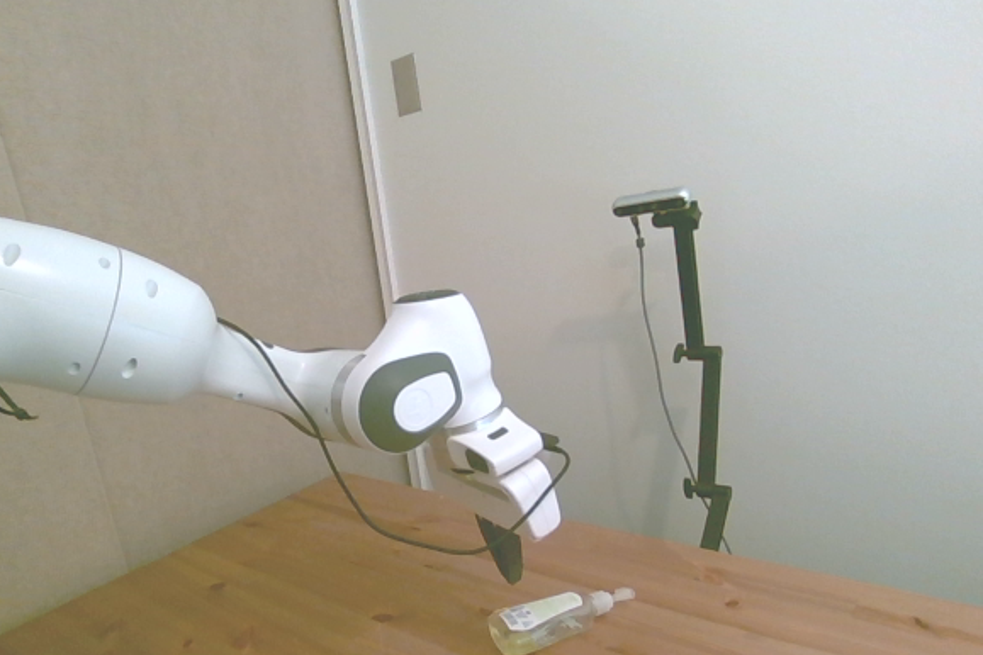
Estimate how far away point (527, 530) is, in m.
0.663
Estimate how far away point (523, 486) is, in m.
0.643
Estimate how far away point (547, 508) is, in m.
0.655
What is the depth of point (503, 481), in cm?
64.5
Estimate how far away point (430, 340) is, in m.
0.627
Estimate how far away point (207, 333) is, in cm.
49.2
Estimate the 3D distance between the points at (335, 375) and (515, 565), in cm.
30.9
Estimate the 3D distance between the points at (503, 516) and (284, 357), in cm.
27.4
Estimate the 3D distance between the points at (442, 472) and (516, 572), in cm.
14.2
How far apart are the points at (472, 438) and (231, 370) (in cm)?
23.7
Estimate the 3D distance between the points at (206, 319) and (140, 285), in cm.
5.3
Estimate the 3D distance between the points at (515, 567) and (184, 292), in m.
0.474
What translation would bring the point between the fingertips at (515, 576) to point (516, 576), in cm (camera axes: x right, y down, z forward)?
0.1, -0.3, -1.1
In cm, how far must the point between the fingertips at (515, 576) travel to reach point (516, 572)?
1.5
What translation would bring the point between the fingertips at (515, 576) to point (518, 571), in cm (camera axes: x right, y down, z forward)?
0.3, -0.9, -1.2
